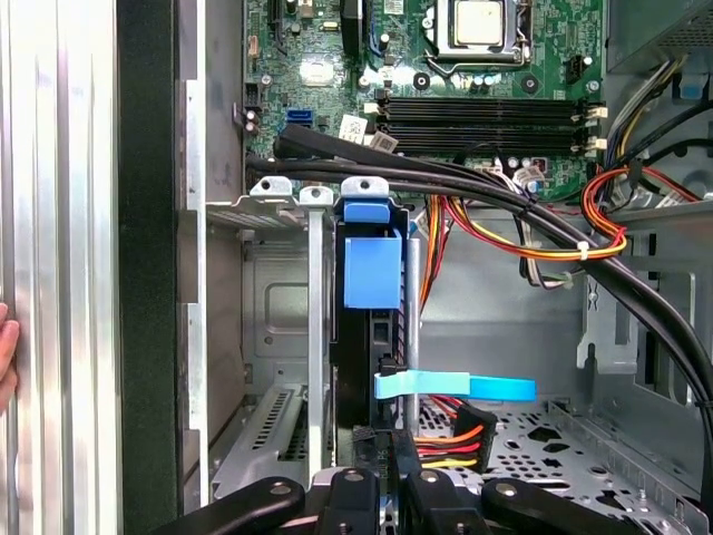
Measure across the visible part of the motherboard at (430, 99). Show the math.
True size ≈ 24.0 cm
Edges: (245, 99), (598, 99)
Size in pixels = 598 - 245 = 353 px
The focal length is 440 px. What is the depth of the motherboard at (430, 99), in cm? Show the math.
Depth = focal length × true size / size in pixels = 440 × 24.0 / 353 = 29.9 cm
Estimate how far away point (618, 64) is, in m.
0.30
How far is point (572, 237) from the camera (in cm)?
23.1
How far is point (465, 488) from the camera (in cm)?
10.5
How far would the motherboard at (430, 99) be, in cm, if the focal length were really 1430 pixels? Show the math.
Depth = focal length × true size / size in pixels = 1430 × 24.0 / 353 = 97.2 cm
